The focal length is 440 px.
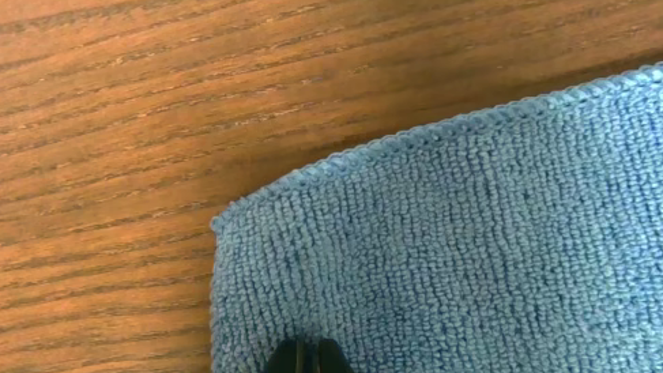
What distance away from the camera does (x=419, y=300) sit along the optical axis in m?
0.094

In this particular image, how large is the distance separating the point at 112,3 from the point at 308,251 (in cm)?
8.9

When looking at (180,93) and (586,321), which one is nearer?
(586,321)

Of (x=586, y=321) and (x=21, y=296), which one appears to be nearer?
(x=586, y=321)

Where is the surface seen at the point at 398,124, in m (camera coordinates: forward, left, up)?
(0.104, -0.015, 0.014)

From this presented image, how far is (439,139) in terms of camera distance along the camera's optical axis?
9.7 cm

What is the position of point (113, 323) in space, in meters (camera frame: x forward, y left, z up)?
(0.106, 0.055, -0.034)

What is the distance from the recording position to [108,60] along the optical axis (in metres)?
0.118

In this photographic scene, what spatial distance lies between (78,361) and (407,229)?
8.8 cm

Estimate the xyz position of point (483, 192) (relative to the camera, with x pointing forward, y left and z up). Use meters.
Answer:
(0.096, -0.032, -0.001)

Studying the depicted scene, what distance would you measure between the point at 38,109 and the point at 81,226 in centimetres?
3.6

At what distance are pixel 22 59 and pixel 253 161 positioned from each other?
77 millimetres

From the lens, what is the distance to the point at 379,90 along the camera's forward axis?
106 millimetres

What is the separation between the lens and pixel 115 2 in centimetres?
12.1

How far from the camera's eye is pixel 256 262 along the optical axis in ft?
0.322

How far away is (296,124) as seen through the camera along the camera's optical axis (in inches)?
4.23

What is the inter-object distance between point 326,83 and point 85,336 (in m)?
0.088

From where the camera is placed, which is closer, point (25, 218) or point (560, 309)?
point (560, 309)

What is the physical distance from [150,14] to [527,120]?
0.324 ft

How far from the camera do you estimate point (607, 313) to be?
9.0 cm

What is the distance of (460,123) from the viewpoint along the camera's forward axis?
0.319 ft
